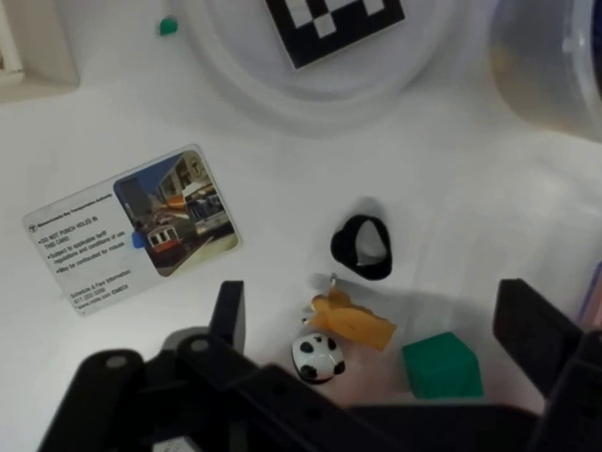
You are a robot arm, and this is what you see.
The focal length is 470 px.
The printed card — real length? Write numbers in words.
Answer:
Three inches.
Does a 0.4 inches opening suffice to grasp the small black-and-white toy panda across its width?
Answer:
No.
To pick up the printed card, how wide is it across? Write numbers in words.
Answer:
Two inches.
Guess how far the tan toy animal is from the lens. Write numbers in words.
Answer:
Nine inches.
